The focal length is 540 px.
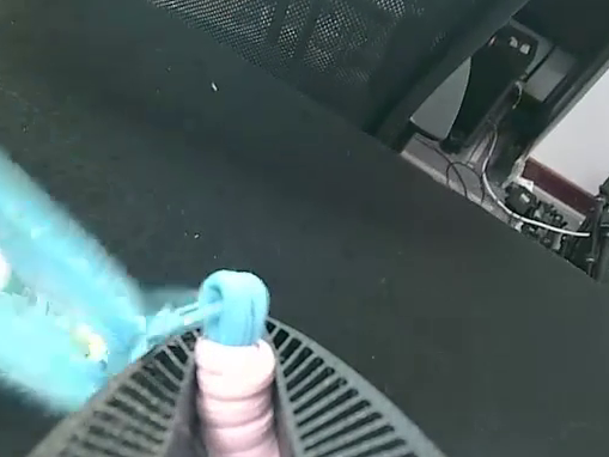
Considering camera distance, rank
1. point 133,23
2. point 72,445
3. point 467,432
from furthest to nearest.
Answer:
point 133,23 → point 467,432 → point 72,445

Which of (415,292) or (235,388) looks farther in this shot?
(415,292)

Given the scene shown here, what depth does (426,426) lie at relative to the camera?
13.41 inches

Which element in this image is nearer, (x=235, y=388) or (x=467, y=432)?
(x=235, y=388)

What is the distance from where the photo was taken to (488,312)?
40.8 cm

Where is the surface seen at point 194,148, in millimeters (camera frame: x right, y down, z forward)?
(-87, -63, 426)

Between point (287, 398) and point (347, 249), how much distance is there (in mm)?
306

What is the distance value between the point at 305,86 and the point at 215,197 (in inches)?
7.86

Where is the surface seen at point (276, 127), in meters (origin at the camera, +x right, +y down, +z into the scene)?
(-0.024, -0.087, 0.465)

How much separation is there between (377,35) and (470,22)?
80mm

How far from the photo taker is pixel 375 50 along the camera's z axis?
496 mm

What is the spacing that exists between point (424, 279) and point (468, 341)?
0.055 meters

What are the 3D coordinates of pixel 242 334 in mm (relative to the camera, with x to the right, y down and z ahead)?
(-13, 23, 114)

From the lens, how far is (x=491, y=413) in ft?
1.176

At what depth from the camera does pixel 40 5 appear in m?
0.476

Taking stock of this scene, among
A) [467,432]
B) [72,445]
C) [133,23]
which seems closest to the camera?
[72,445]

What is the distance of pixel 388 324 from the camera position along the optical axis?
37.7 cm

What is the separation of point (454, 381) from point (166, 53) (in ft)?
1.188

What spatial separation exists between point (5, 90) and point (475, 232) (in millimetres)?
389

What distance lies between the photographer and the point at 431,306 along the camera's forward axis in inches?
15.62

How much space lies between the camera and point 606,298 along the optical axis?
44.9 cm

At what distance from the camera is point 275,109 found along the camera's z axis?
478 mm

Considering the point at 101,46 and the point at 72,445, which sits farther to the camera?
the point at 101,46
